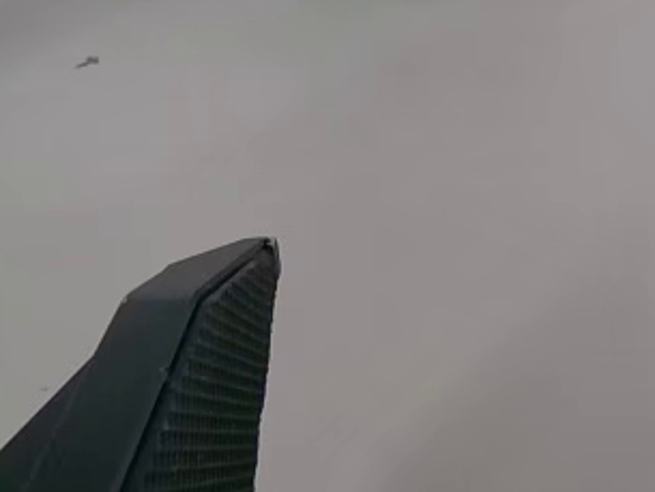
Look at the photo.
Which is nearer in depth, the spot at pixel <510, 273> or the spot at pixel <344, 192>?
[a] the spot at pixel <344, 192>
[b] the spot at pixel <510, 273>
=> b
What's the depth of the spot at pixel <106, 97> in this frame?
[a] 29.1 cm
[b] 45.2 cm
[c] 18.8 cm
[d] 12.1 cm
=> a
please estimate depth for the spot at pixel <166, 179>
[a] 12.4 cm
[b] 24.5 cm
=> b
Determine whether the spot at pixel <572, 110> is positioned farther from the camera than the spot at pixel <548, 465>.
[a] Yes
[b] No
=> a
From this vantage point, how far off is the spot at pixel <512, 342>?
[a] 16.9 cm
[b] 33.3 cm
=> a
